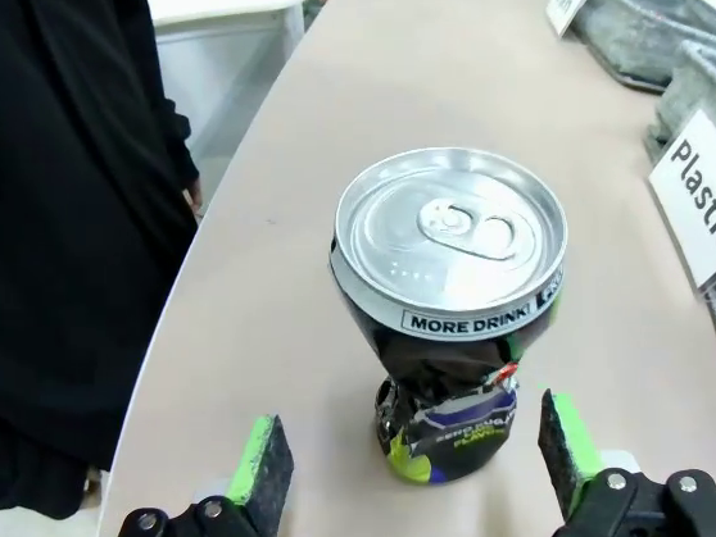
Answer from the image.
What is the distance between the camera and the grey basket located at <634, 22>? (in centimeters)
36.8
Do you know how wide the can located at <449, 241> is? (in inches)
1.8
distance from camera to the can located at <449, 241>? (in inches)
4.0
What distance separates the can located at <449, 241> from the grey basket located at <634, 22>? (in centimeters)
43.7
